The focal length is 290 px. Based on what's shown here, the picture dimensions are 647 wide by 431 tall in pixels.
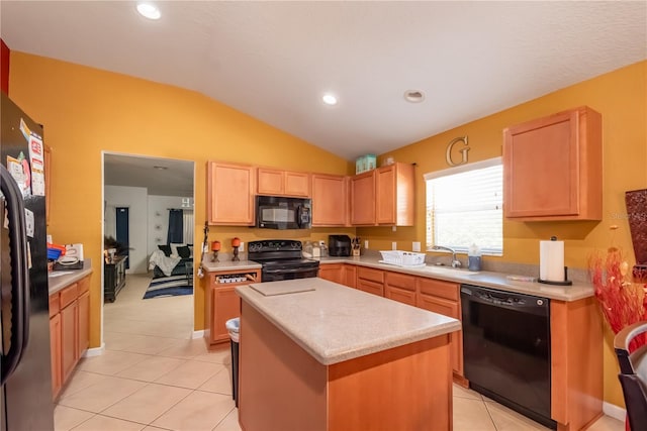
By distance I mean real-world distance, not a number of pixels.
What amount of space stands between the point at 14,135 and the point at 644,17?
3237mm

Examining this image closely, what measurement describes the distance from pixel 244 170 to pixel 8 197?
280cm

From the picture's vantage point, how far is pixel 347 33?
7.00 feet

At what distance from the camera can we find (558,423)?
74.4 inches

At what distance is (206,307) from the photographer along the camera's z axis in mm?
3406

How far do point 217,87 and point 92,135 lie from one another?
1.42 m

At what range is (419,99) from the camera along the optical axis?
9.15 feet

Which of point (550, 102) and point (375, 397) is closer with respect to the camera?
point (375, 397)

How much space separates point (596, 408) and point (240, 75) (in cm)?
404

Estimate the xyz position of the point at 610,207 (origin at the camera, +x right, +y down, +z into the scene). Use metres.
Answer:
(2.04, -0.06, 2.08)

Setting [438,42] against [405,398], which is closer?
[405,398]

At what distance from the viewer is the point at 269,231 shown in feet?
13.3

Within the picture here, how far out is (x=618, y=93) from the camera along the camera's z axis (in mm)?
2059

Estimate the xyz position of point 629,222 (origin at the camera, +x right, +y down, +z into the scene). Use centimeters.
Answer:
(206, 5, 197)

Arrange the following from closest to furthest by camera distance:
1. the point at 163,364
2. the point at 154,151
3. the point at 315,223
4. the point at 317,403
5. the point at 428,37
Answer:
the point at 317,403
the point at 428,37
the point at 163,364
the point at 154,151
the point at 315,223

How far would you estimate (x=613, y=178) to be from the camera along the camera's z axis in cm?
207

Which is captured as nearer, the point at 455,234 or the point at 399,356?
the point at 399,356

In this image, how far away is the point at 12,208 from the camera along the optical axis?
2.91 ft

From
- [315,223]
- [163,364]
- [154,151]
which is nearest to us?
[163,364]

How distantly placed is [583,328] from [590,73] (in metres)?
1.81

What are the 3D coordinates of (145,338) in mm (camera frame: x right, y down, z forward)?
(-2124, 1468, 3475)

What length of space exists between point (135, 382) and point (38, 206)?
73.8 inches

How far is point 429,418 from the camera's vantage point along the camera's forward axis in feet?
3.88
